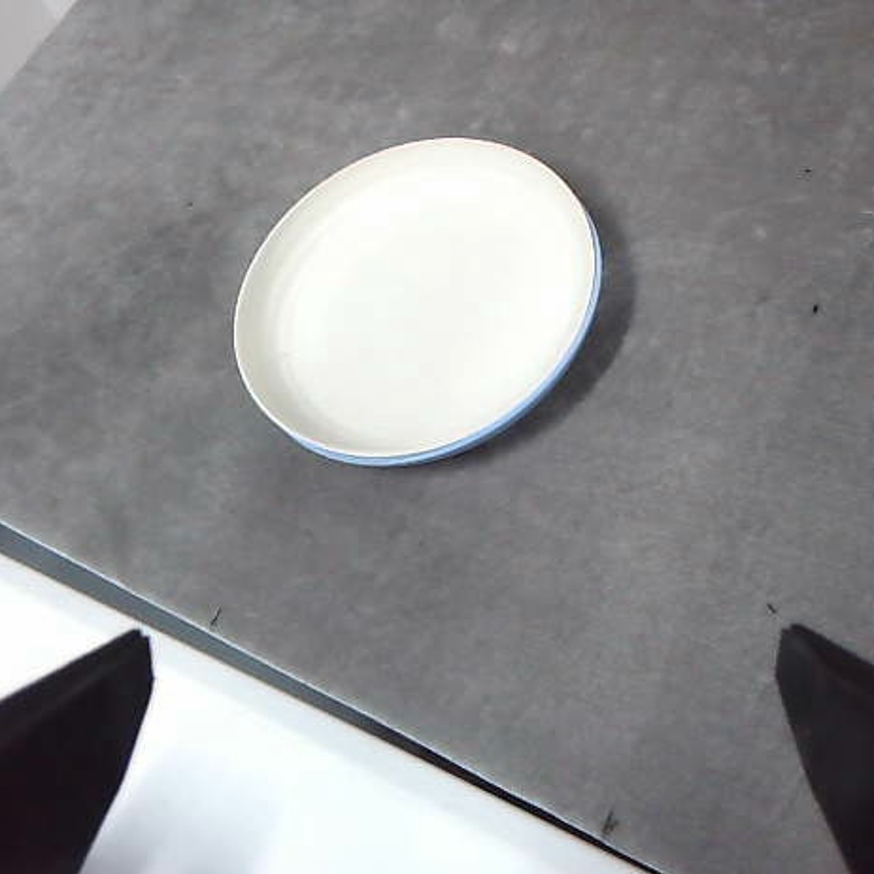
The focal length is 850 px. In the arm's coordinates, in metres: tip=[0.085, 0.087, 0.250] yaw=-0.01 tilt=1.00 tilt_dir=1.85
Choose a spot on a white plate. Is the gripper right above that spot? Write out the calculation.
White plate: at (418, 301)
Going straight down, the gripper lands at: (721, 864)
Error right in the image ~ -0.120 m
Error up in the image ~ 0.288 m
Image right, in the arm's axes = (cos(yaw), sin(yaw)) = (cos(-0.01), sin(-0.01)) = (1.000, -0.010)
Image up, in the arm's axes = (-sin(yaw), cos(yaw)) = (0.010, 1.000)
Move = error right * image right + error up * image up = -0.120 * (1.000, -0.010) + 0.288 * (0.010, 1.000) = (-0.117, 0.289) m
Target = tip + move = (0.085, 0.087) + (-0.117, 0.289) = (-0.032, 0.376) m
Distance to move = sqrt((-0.117)**2 + 0.289**2) = 0.312 m
Lined up (within 0.02 m)? 0.312 >= 0.02, so no
